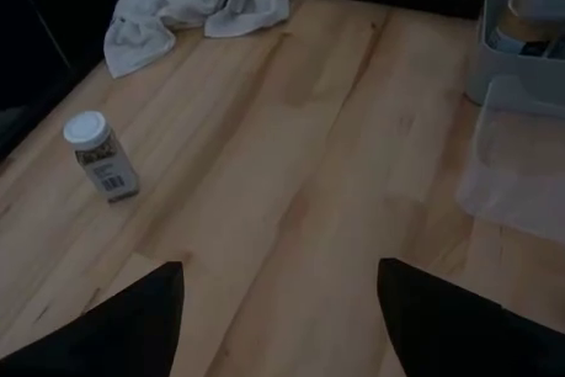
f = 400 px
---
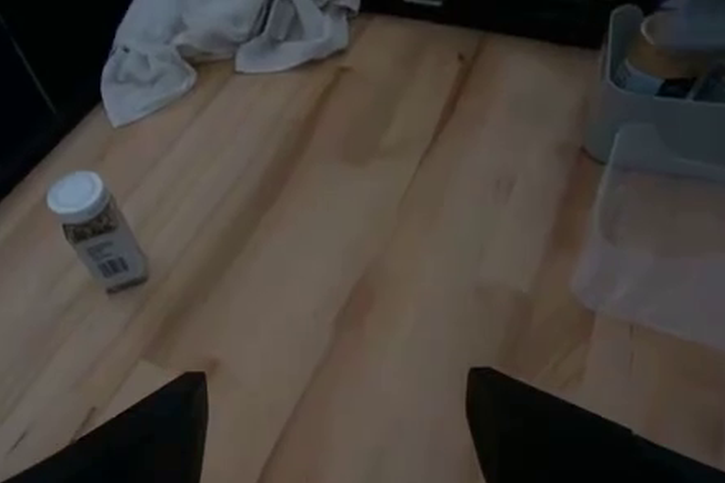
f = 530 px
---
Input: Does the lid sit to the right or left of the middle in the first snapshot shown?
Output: left
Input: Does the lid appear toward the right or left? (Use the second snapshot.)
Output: left
